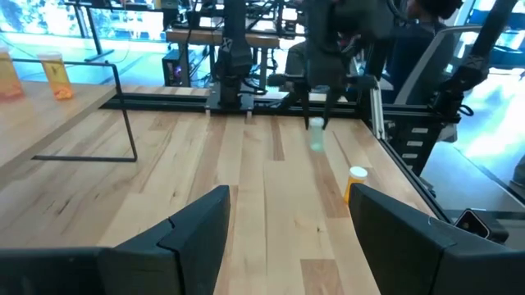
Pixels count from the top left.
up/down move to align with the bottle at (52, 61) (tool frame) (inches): up: 1.9
